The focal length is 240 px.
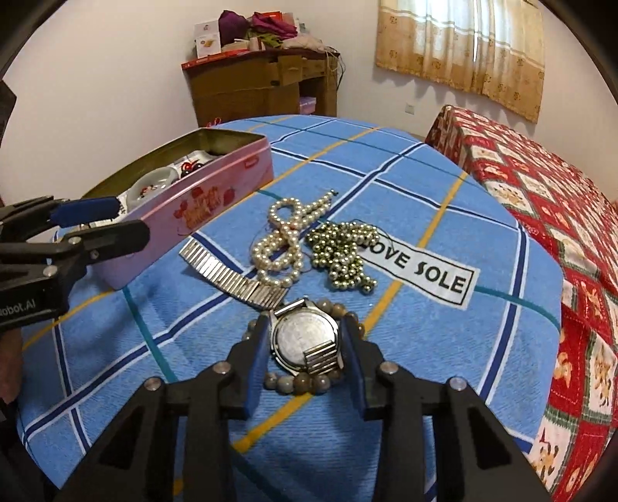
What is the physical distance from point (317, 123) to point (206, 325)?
353 mm

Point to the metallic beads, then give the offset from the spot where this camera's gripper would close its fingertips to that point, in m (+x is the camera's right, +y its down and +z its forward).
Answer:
(343, 251), offset (0.026, -0.044, 0.023)

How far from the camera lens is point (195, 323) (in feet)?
0.414

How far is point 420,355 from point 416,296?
0.039 metres

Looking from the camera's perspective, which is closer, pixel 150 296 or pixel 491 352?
pixel 491 352

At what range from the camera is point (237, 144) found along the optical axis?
0.247 meters

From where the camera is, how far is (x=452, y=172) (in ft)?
0.729

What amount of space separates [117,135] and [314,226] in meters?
1.234

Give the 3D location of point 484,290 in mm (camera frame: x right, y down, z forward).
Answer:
(116, 17, 116)

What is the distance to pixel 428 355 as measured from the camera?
4.06 inches

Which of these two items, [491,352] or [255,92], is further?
[255,92]

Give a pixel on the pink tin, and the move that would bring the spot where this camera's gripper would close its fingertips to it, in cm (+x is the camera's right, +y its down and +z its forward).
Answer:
(201, 208), offset (-8.6, -8.3, 5.4)

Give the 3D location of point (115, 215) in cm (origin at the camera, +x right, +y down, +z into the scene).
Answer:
(-14.4, -3.7, 13.9)

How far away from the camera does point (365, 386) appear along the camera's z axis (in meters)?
0.069

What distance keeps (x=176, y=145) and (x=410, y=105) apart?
6.842 ft

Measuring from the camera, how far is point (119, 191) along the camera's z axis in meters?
0.223

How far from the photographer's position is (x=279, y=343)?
0.108 metres

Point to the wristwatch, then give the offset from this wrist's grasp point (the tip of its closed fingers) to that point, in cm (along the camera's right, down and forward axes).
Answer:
(304,341), offset (0.0, 0.1, -2.0)

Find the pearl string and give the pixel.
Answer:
(286,247)

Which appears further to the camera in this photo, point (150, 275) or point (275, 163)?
point (275, 163)

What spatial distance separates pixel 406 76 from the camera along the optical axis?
53.61 inches
